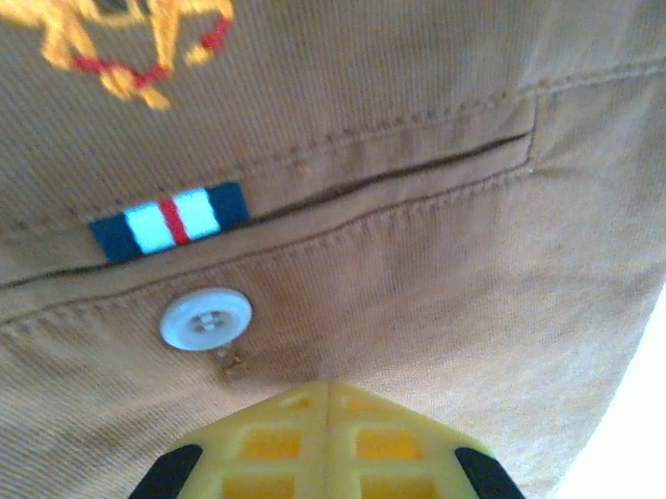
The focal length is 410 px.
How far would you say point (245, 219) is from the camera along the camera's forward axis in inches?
2.72

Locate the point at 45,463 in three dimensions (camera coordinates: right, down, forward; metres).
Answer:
(-0.055, 0.041, 0.080)

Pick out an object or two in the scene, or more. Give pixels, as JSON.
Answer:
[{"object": "cloth", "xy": [438, 271]}, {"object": "white pocket button", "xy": [205, 319]}]

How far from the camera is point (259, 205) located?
0.069 meters

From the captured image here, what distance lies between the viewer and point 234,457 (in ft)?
0.205

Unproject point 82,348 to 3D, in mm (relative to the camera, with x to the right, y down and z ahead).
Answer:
(-41, 16, 69)

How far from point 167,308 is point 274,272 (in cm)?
2.0

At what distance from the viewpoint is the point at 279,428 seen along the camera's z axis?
73 mm

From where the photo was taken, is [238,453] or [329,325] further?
[329,325]

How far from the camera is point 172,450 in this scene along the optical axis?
0.064 meters

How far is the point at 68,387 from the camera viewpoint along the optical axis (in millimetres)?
72

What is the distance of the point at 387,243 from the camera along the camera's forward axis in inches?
3.26

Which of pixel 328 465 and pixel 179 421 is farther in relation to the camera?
pixel 179 421

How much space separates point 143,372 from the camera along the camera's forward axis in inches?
3.03

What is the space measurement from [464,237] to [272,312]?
4.5 centimetres
